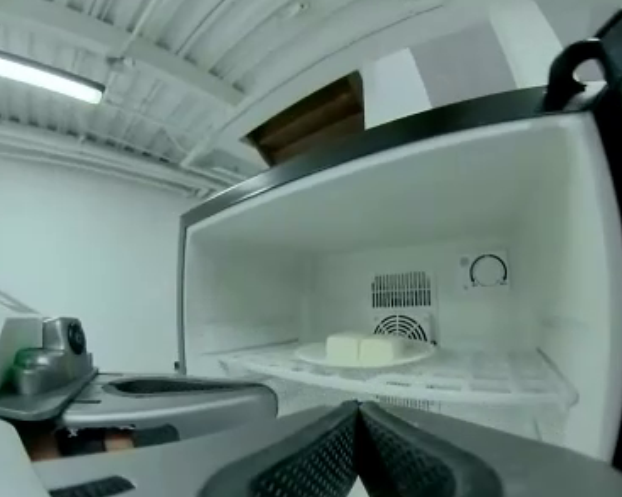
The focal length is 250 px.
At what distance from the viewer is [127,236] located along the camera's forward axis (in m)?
3.679

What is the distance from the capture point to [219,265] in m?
0.388

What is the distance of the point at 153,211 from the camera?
4.004 meters

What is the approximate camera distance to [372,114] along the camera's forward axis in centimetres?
189.7

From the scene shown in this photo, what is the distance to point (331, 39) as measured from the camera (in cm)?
186.0

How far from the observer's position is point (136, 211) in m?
3.807

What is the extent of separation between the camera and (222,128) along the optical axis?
9.502ft

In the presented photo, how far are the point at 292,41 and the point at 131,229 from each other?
3.423 m

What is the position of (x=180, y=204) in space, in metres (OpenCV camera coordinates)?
(-2.259, -0.782, 4.342)

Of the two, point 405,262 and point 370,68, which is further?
point 370,68

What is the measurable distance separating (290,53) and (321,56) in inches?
14.08

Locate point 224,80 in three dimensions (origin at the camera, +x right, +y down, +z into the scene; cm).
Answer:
(-95.6, -178.4, 253.0)

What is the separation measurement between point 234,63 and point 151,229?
283.6 centimetres

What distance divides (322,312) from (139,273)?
425.4 cm

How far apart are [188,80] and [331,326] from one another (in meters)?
2.799

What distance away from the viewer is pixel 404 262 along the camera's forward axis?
0.384m

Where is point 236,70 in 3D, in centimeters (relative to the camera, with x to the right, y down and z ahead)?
(-80.7, -182.5, 242.2)

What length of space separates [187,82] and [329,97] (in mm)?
1399

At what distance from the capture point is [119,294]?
11.406 ft

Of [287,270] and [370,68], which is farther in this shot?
[370,68]
